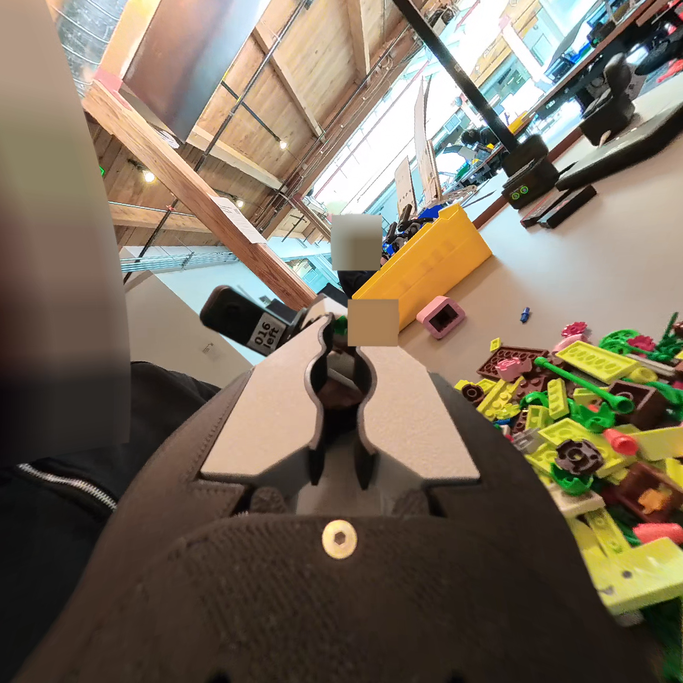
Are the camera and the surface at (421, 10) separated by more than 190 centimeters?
yep
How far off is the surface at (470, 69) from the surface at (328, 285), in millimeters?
4778
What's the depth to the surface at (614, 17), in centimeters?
170.5
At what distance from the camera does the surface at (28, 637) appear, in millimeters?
163
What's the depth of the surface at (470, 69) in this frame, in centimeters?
472.4
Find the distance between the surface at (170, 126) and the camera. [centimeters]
204.1
